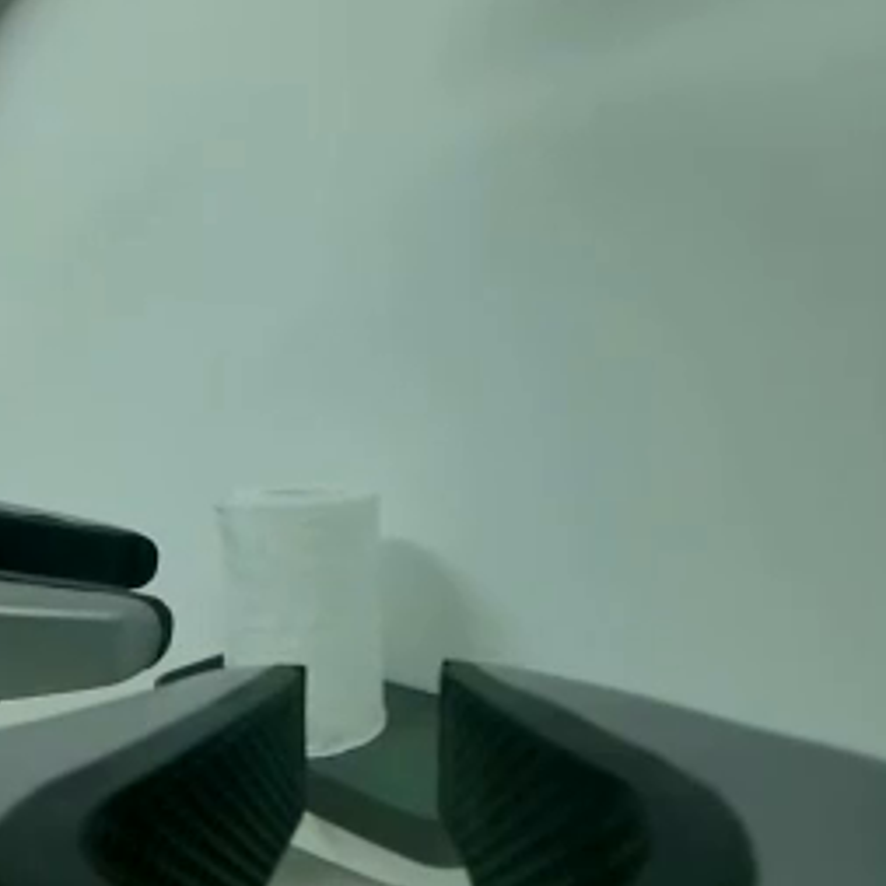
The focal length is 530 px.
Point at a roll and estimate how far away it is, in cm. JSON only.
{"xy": [302, 604], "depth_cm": 19.1}
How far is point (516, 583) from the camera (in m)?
0.219
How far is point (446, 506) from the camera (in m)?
0.241
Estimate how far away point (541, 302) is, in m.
0.222
